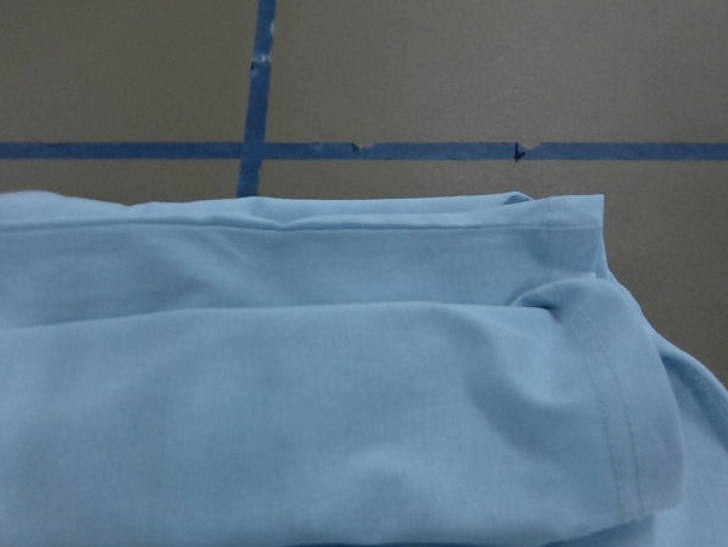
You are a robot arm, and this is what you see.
### At what distance from the camera does the spot at pixel (224,237) appear?
The range from the camera to the spot at pixel (224,237) is 22.5 cm.

### Which is closest to the camera between the spot at pixel (462,530) and the spot at pixel (280,7)?
Of the spot at pixel (280,7) and the spot at pixel (462,530), the one nearer the lens is the spot at pixel (462,530).

### Depth of the spot at pixel (61,101) from the viewer?
The spot at pixel (61,101) lies at roughly 27.7 cm from the camera.

### What's the depth to the spot at pixel (47,256)?
The estimated depth of the spot at pixel (47,256) from the camera is 22.2 cm.

